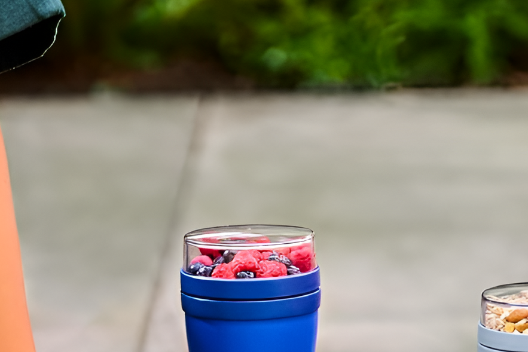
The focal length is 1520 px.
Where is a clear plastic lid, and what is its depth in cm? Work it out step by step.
Location: (248, 251)
Edge pixels: (183, 254), (312, 249)
Size in the image = sqrt((312 - 183)^2 + (254 - 249)^2) = 129 px
True size: about 10.1 cm
Distance = focal length * true size / size in the image = 1520 * 10.1 / 129 = 119.0 cm
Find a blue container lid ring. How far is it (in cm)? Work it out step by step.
Location: (250, 286)
Edge pixels: (181, 286), (319, 284)
Size in the image = sqrt((319 - 181)^2 + (286 - 284)^2) = 138 px
True size: about 10.4 cm
Distance = focal length * true size / size in the image = 1520 * 10.4 / 138 = 114.6 cm
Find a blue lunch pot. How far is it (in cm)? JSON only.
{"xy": [251, 341], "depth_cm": 114.9}
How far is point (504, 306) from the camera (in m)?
1.088
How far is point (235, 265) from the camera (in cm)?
115.3
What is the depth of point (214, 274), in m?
1.156
